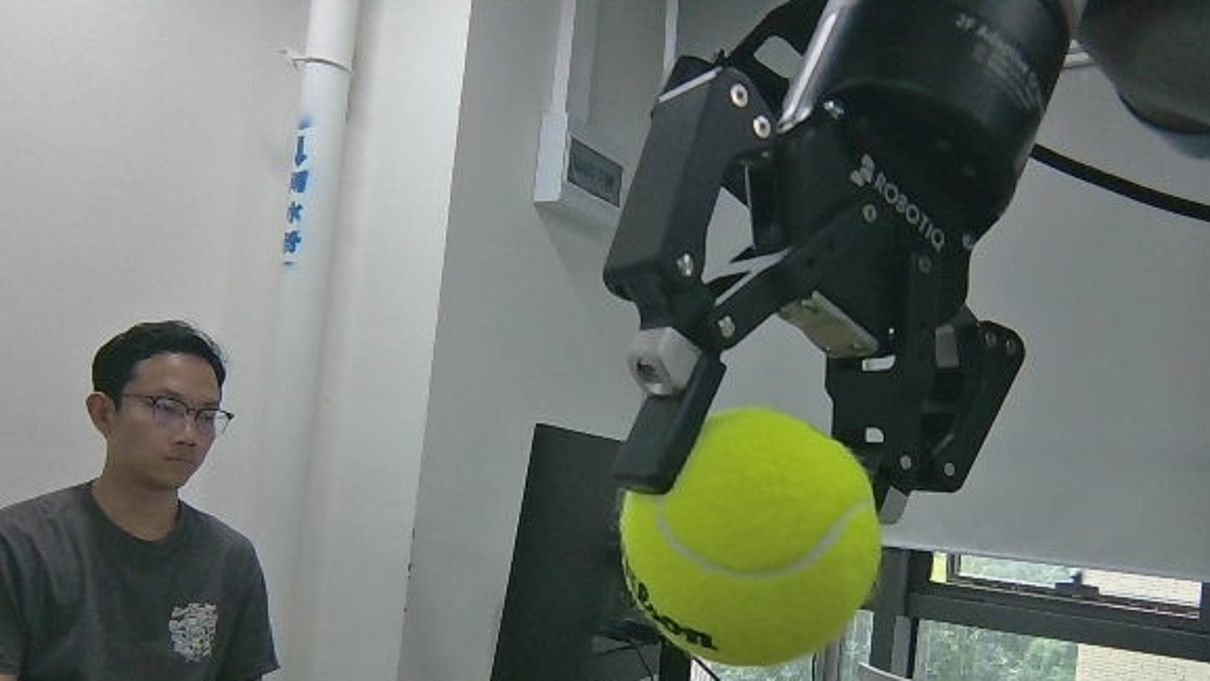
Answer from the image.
The tennis ball seen at (750,562) lies at roughly 23.5cm from the camera.
The real width of the tennis ball seen at (750,562) is roughly 6.6cm.
